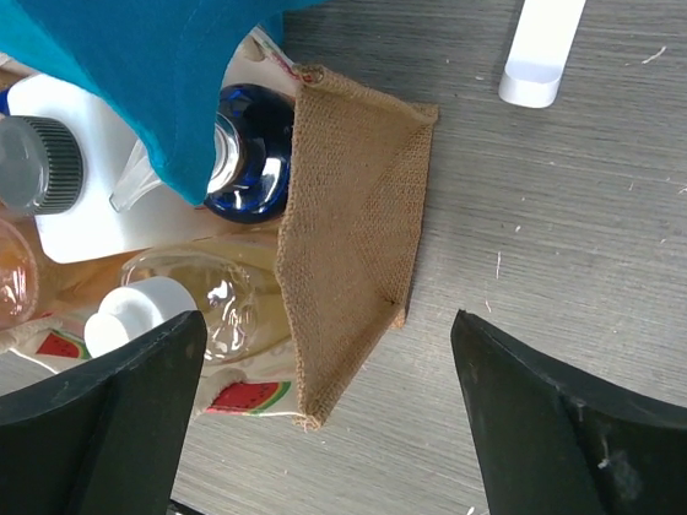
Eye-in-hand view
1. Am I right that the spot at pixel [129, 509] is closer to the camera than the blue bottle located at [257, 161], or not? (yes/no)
Yes
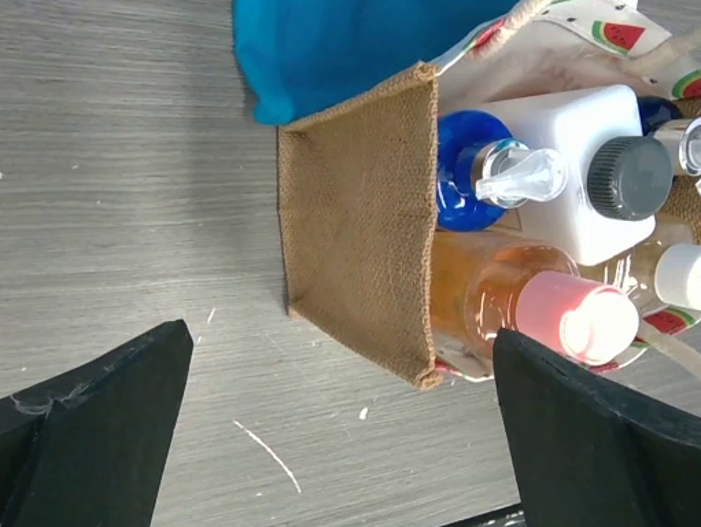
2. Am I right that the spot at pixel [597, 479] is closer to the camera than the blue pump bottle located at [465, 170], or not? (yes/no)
Yes
